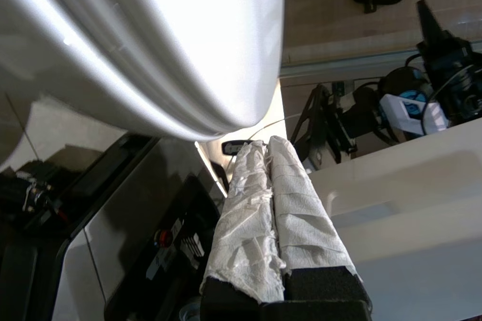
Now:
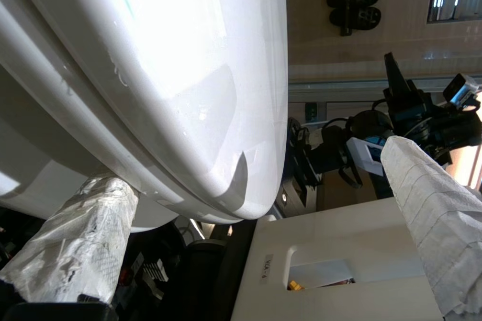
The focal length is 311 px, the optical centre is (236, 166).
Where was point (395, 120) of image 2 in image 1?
[432, 70]
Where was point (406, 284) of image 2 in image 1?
[460, 205]
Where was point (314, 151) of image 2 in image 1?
[346, 113]
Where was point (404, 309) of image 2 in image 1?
[460, 227]
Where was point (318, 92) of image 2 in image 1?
[344, 69]
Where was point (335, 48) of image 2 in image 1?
[359, 26]
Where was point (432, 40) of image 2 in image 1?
[465, 7]
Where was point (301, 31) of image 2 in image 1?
[323, 12]
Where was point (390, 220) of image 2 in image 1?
[436, 153]
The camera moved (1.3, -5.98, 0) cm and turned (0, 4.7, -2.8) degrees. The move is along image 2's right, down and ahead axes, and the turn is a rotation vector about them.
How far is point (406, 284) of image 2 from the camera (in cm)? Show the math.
In image 1: (460, 205)
Lens distortion: small
Corrected for the turn = (460, 205) rotated by (0, -4.7, 2.8) degrees = (421, 213)
Disparity in y = 213 - 284 = -71 px
Pixels from centre = 213 - 166 = 47 px
Depth = (focal length * move down - pixels from centre * move ahead) / disparity = (311 * (-5.98) - 47 * 0) / (-71) = (-1859.78 - 0) / (-71) = -1859.78 / (-71) = 26.2 cm
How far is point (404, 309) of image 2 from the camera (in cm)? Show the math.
In image 1: (460, 227)
Lens distortion: small
Corrected for the turn = (460, 227) rotated by (0, -4.7, 2.8) degrees = (420, 234)
Disparity in y = 234 - 309 = -75 px
Pixels from centre = 234 - 166 = 68 px
Depth = (focal length * move down - pixels from centre * move ahead) / disparity = (311 * (-5.98) - 68 * 0) / (-75) = (-1859.78 - 0) / (-75) = -1859.78 / (-75) = 24.8 cm
